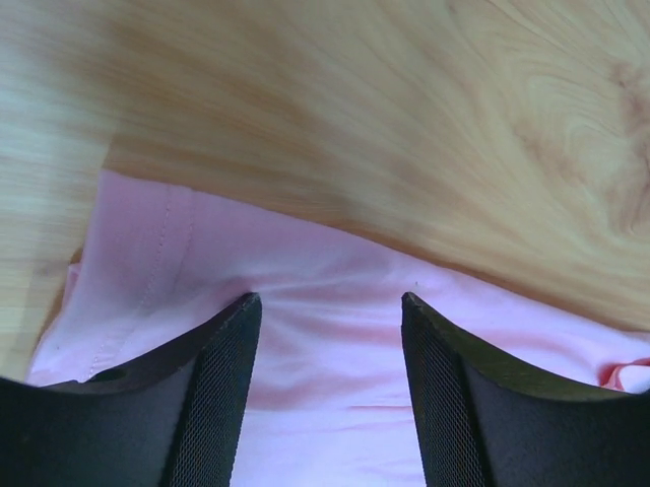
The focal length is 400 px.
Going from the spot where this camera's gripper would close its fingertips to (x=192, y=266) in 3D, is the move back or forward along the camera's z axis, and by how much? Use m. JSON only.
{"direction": "back", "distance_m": 0.020}

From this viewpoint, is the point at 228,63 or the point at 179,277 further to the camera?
the point at 179,277

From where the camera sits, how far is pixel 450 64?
0.125 m

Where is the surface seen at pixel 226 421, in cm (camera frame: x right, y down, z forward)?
(-2.7, 4.5, 10.1)

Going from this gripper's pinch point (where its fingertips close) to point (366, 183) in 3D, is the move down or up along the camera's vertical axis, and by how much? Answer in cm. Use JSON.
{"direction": "up", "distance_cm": 4.3}

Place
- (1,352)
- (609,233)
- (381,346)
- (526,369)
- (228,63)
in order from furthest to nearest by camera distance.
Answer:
1. (609,233)
2. (381,346)
3. (1,352)
4. (228,63)
5. (526,369)

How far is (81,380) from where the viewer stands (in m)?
0.135

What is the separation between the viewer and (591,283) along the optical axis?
0.819 ft

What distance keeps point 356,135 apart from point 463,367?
7.9 cm

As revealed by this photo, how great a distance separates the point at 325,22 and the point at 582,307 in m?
0.254

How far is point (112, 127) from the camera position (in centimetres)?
10.1

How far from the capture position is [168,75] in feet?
0.324

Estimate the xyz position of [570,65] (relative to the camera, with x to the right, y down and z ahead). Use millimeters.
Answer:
(87, -66, 143)

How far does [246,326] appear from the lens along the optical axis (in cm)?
12.2

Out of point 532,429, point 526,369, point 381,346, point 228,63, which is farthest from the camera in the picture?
point 381,346

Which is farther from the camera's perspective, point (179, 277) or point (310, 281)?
point (310, 281)

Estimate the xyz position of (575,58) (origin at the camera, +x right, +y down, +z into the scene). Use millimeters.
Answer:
(88, -68, 141)

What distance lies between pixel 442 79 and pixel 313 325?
4.16 inches

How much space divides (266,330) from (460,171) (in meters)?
0.099

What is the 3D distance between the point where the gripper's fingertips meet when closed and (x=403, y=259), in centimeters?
3.8

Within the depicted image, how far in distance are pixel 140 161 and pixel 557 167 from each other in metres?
0.165

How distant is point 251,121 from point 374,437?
20.5cm

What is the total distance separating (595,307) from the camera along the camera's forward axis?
27.2cm

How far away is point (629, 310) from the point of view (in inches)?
11.71

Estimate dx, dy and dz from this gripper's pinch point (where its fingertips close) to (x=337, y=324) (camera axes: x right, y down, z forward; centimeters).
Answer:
(0.4, 1.3, 2.4)

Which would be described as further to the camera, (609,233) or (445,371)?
(609,233)

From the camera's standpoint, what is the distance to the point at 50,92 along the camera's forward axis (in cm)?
9.2
